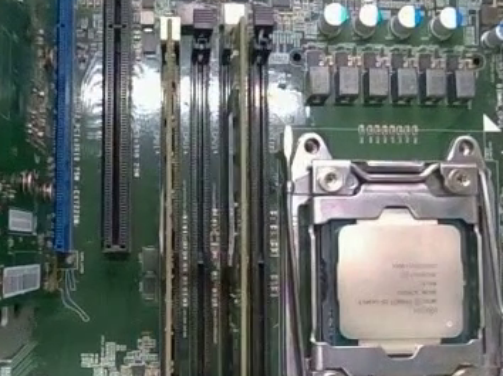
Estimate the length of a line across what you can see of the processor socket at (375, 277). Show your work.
Actual size ≈ 7.7 cm
Edges: (282, 280), (499, 275)
Size in pixels = √((499 − 282)² + (280 − 275)²) = 217 px
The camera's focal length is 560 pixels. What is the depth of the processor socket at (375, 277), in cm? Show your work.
Distance = focal length × actual size / size in pixels = 560 × 7.7 / 217 = 19.9 cm
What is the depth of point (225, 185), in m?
0.195
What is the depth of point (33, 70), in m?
0.155
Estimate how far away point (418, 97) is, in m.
0.202
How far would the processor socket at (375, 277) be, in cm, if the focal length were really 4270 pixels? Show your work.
Distance = focal length × actual size / size in pixels = 4270 × 7.7 / 217 = 151.5 cm
